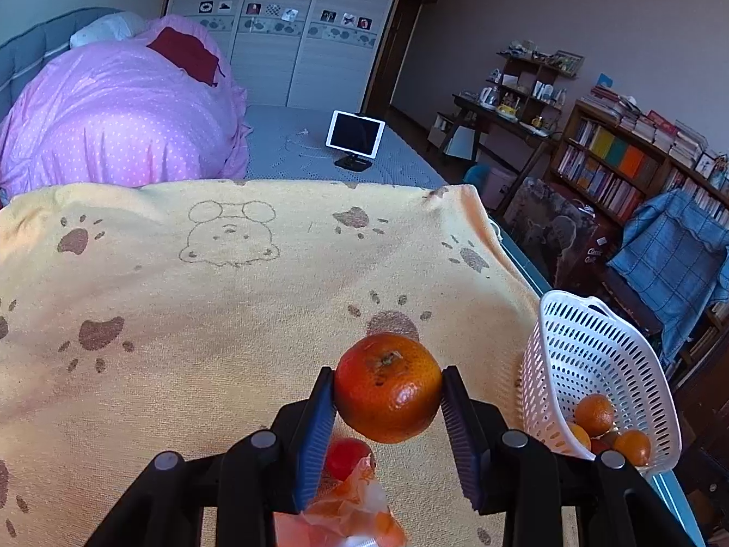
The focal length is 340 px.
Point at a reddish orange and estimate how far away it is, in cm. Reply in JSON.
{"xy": [387, 378], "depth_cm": 10.5}
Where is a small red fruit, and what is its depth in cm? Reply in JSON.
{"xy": [344, 453], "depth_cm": 17.7}
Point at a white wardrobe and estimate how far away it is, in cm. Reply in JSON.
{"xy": [296, 14], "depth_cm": 244.5}
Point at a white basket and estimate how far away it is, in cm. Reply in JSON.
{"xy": [581, 352], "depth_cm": 30.2}
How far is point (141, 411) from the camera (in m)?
0.159
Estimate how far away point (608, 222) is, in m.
1.642
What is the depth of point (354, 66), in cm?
301.6
